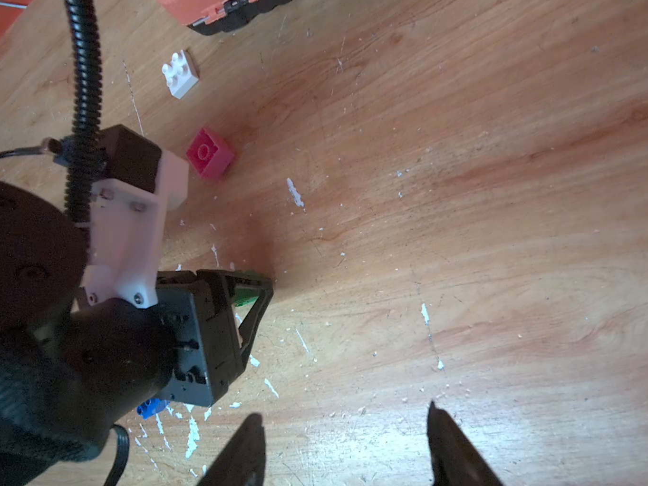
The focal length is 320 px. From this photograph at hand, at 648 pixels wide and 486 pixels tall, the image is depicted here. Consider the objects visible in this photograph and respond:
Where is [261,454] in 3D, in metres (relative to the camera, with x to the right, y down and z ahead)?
(-0.018, 0.057, 0.093)

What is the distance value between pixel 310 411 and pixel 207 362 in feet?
0.35

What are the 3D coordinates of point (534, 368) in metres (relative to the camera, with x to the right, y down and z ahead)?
(0.131, 0.072, 0.187)

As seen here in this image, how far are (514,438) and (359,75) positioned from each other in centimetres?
26.2

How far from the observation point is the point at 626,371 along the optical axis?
0.17 metres

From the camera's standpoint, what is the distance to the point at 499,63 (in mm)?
203

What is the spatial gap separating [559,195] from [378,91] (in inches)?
5.61

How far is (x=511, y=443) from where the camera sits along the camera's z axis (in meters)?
0.19

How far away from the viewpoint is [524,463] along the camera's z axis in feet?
0.62

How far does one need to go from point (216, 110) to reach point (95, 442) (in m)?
0.27

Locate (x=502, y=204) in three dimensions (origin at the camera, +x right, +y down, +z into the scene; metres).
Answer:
(0.116, -0.023, 0.199)

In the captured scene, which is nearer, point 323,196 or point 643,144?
point 643,144

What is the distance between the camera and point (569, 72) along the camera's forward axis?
184 mm

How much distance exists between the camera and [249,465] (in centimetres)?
8.2

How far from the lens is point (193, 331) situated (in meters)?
0.19

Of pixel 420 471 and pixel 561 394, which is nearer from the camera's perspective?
pixel 561 394

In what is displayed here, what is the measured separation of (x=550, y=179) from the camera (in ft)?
0.61

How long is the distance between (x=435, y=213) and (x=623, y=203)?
10.4cm

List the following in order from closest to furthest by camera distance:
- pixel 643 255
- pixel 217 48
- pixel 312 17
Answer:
1. pixel 643 255
2. pixel 312 17
3. pixel 217 48

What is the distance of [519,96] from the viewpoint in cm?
19.7

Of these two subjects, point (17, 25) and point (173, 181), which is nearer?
point (173, 181)

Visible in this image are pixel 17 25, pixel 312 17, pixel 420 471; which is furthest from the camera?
pixel 17 25

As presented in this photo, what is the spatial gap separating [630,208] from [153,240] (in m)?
0.27
